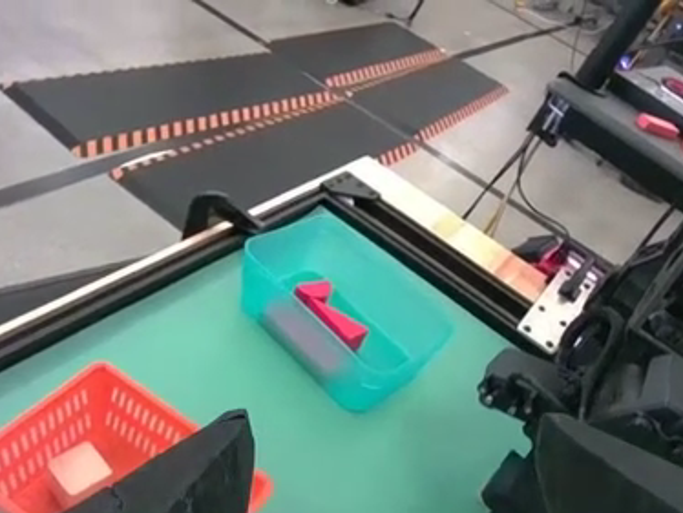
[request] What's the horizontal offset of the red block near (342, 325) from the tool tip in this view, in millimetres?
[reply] About 14 millimetres to the left.
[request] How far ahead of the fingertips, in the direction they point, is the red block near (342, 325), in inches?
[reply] About 16.9 inches, forward only.
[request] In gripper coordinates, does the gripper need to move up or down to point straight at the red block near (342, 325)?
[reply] Move the gripper down.
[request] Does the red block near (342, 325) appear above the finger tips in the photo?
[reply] Yes.
